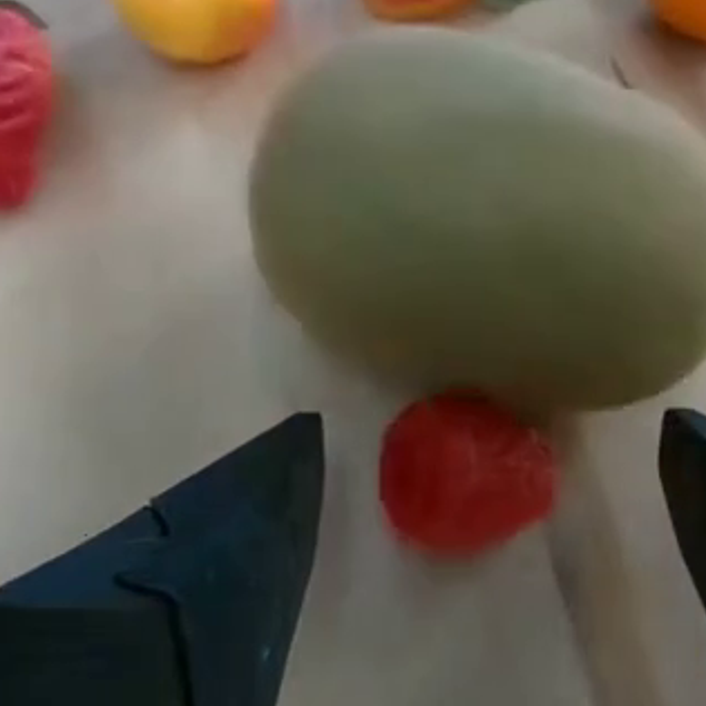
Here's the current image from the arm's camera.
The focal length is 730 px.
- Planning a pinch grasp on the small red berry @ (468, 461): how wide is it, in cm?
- Approx. 2.6 centimeters
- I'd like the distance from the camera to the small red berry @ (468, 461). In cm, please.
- Approx. 10.3 centimeters
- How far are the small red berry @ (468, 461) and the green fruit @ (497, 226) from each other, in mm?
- Approx. 34 millimeters
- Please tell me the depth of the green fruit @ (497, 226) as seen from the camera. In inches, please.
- Approx. 3.6 inches
